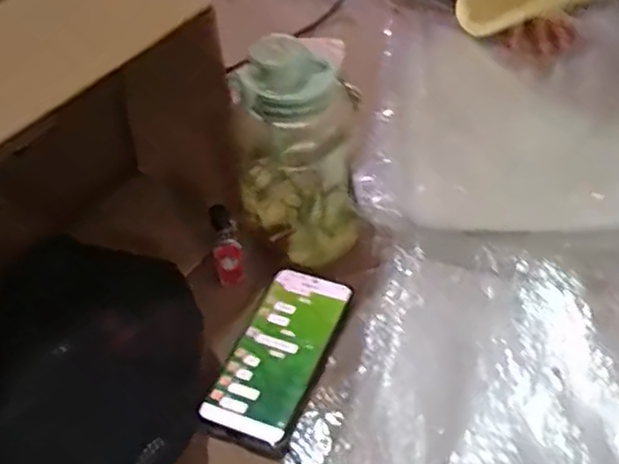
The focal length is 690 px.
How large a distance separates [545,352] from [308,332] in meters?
0.196

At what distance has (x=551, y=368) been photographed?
550 millimetres

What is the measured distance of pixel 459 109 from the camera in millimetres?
793

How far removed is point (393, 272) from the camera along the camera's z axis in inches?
23.25

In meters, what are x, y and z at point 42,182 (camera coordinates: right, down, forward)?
(-0.274, -0.051, 0.728)

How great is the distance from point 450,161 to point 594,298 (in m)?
0.257

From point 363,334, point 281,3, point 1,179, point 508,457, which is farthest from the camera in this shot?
point 281,3

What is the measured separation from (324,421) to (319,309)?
98mm

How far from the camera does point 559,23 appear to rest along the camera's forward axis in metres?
0.856

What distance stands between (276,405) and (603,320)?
279 millimetres

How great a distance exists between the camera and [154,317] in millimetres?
532

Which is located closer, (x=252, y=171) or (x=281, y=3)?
(x=252, y=171)

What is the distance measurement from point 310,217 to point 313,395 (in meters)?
0.159

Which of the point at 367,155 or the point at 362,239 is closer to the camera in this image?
the point at 362,239

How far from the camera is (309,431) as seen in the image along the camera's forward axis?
1.782ft

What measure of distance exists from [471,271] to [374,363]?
4.80 inches

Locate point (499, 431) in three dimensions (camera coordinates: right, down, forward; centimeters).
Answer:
(14.4, 15.2, 52.5)

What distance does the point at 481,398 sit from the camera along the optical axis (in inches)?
21.33

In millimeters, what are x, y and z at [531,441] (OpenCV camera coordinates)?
(167, 158, 518)

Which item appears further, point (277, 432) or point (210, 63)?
point (210, 63)

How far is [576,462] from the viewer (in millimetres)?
505

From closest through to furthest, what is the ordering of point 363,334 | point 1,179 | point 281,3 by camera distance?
point 363,334 → point 1,179 → point 281,3

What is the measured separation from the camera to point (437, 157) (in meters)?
0.778
